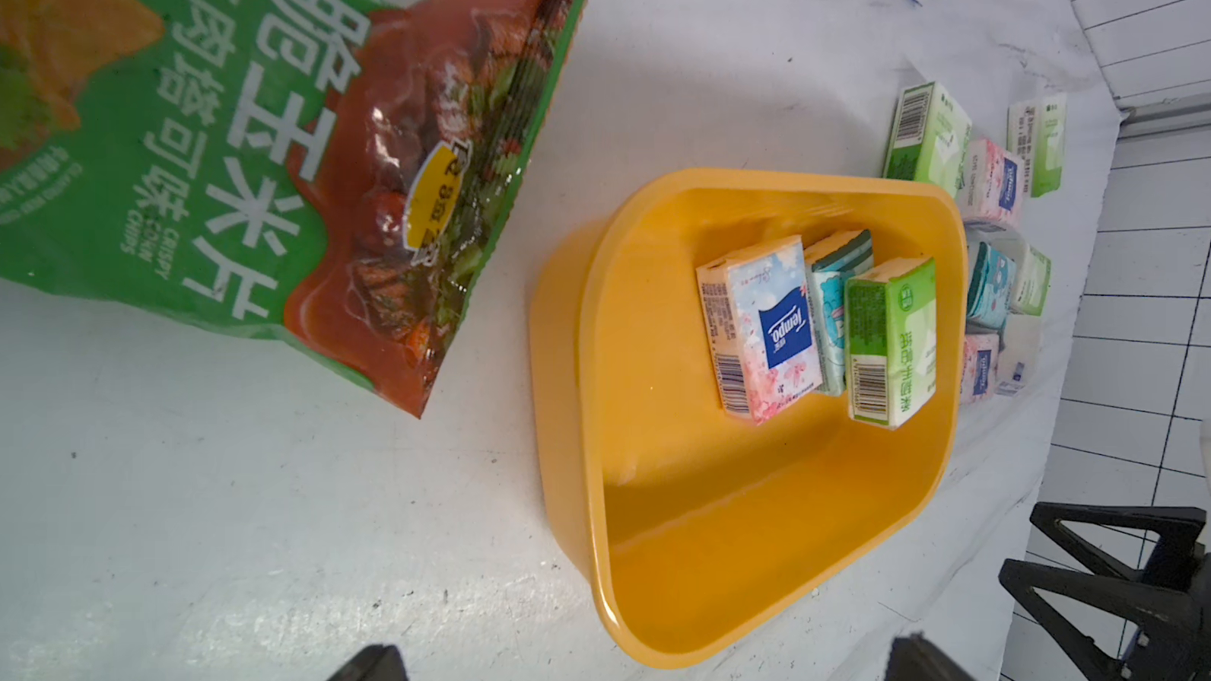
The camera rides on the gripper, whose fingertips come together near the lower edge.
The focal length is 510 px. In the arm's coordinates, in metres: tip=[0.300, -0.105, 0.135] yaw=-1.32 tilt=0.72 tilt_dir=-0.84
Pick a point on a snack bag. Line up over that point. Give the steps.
Snack bag: at (173, 127)
Going straight down, the gripper lands at: (431, 476)
Gap right in the picture ≈ -0.059 m
Gap up in the picture ≈ 0.093 m
Picture right, in the arm's axes = (cos(yaw), sin(yaw)) = (cos(-1.32), sin(-1.32)) = (0.248, -0.969)
Picture up, in the arm's axes = (-sin(yaw), cos(yaw)) = (0.969, 0.248)
Move = gap right × picture right + gap up × picture up = -0.059 × (0.248, -0.969) + 0.093 × (0.969, 0.248) = (0.075, 0.080) m
Goal = tip + move = (0.300, -0.105) + (0.075, 0.080) = (0.375, -0.025) m
Length of the move = √(0.075² + 0.080²) = 0.110 m
Lined up already (within 0.02 m)? 0.110 ≥ 0.02, so no
